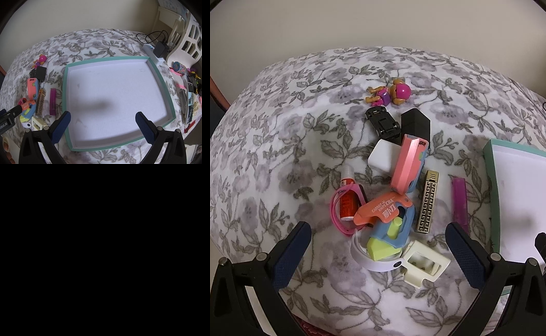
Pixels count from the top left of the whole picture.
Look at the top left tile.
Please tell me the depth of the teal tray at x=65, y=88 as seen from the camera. 7.3 inches
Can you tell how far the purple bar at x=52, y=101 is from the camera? 7.4 inches
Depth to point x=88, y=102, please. 7.6 inches
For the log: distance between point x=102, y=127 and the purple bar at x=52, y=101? 6.0 inches
